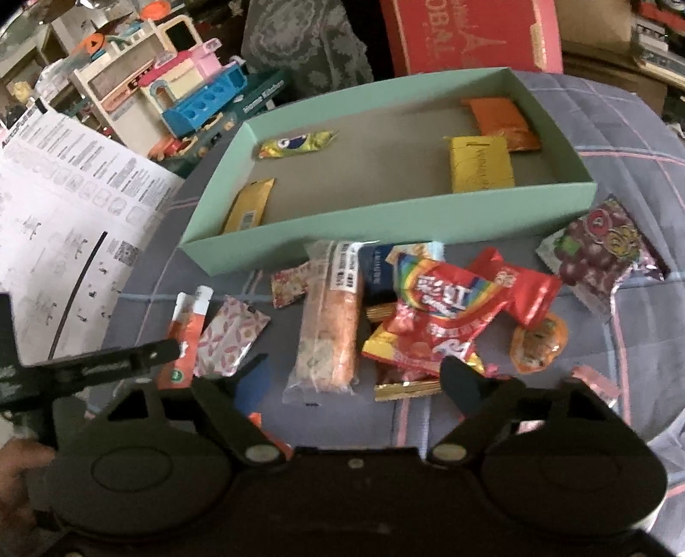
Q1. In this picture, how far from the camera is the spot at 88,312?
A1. Looks like 15.7 inches.

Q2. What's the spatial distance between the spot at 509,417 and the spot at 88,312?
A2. The distance is about 23.3 inches.

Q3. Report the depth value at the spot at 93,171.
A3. Around 18.4 inches.

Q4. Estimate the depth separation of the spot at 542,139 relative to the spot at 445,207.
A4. Close to 1.7 inches.

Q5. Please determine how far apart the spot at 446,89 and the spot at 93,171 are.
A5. They're about 26.6 inches apart.

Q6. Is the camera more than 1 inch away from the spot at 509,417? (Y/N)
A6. Y

